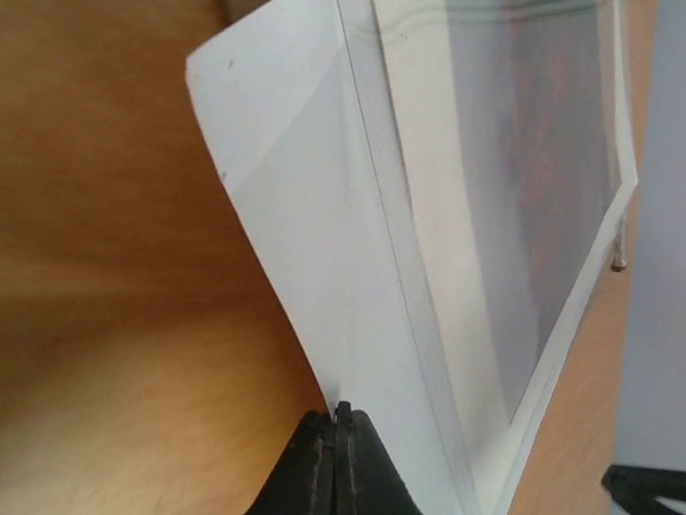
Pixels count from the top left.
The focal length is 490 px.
[INFO] farther from viewpoint pixel <85, 169> vs pixel <507, 491>: pixel <507, 491>
[INFO] viewer distance to pixel <248, 233>: 5 inches
[INFO] pixel <379, 432> z-depth: 7 inches
[INFO] distance camera to pixel <288, 221>: 5 inches
[INFO] depth of pixel <194, 97>: 4 inches
